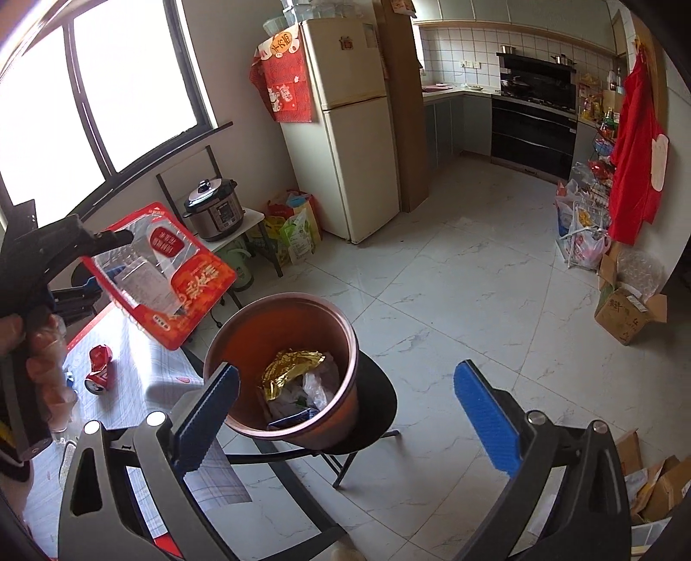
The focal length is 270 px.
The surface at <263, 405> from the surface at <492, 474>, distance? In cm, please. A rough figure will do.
85 cm
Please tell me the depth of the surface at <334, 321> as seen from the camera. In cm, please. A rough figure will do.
44 cm
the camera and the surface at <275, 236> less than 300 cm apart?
yes
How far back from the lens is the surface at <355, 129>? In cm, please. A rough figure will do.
122 cm
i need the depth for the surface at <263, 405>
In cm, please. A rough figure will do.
45 cm
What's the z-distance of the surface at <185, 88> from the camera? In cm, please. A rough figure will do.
106 cm
